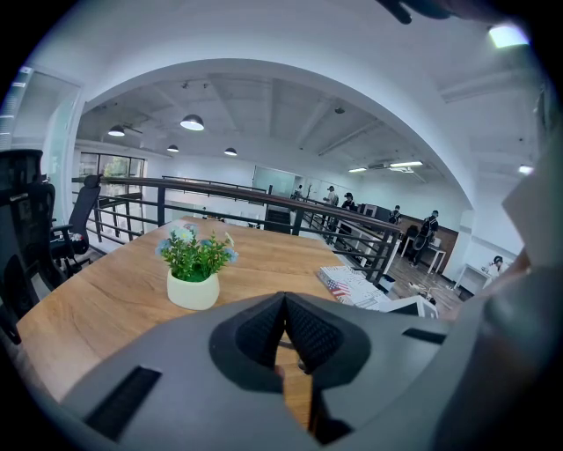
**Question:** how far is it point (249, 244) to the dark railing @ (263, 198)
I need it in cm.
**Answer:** 49.0

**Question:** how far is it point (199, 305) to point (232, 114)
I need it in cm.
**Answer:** 516.8

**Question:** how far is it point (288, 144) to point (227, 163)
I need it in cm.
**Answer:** 270.9

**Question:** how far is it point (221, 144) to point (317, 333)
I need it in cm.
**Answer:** 629.1

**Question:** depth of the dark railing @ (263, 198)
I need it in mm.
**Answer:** 1024

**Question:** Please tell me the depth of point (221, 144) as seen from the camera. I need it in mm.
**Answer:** 4738

